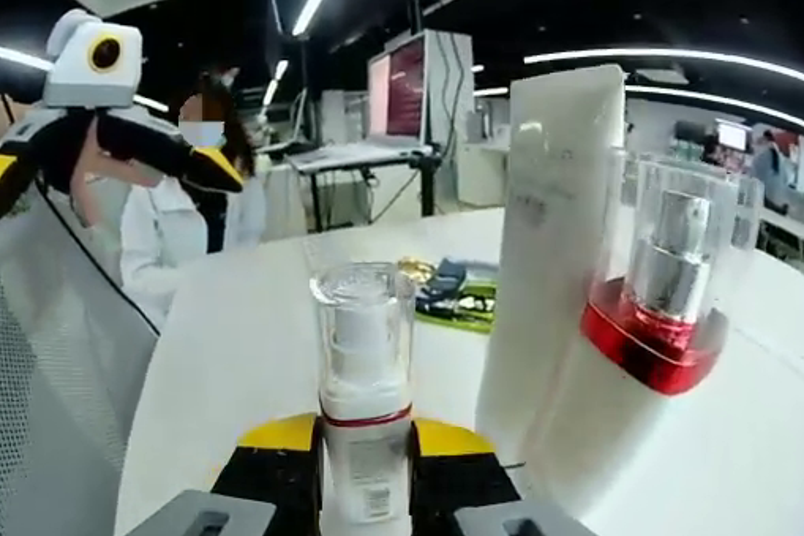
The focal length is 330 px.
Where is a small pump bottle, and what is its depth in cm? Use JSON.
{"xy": [364, 394], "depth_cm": 8.6}
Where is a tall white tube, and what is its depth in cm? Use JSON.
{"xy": [558, 266], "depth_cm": 8.8}
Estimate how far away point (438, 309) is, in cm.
31.8
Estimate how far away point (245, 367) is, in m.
0.249
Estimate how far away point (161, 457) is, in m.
0.155
